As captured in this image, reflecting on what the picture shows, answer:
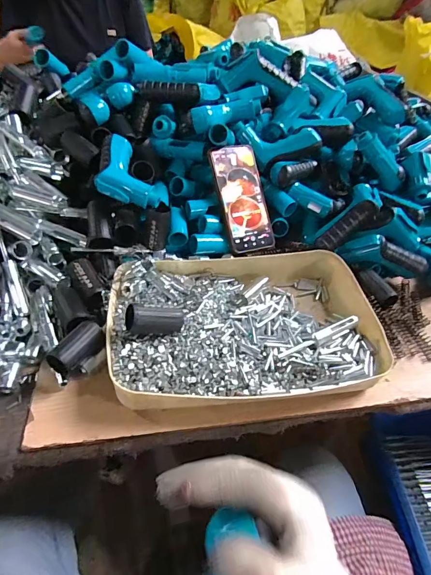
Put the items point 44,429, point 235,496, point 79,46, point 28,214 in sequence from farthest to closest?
point 79,46
point 28,214
point 44,429
point 235,496

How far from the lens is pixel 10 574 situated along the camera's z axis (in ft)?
1.36

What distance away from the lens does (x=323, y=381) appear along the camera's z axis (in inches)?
15.99

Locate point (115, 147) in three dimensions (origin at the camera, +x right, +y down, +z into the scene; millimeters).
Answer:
(-144, -202, 517)

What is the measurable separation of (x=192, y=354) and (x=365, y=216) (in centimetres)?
33.6

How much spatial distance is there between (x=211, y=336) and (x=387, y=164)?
41.3 cm

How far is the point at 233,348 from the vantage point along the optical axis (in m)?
0.43

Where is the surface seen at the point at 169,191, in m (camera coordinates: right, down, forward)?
(-0.073, -0.153, 0.568)

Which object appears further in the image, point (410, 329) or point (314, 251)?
point (314, 251)

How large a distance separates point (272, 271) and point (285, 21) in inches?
94.28

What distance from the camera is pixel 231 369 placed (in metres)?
0.40

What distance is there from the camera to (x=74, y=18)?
1.13 metres

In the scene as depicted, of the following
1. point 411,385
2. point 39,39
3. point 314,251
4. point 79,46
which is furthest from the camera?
point 79,46

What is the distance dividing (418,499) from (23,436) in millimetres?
606

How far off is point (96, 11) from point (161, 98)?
0.87 metres

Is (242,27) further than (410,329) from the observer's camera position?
Yes

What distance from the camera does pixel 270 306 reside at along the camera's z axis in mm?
509

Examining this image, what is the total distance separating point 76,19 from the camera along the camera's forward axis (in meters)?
1.13

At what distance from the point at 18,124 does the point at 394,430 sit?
2.908 feet

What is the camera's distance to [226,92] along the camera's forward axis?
62.1 centimetres

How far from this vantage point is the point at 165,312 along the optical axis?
0.41m

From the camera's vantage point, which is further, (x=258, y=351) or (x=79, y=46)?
(x=79, y=46)

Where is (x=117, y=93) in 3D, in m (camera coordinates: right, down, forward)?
(-0.157, -0.310, 0.575)
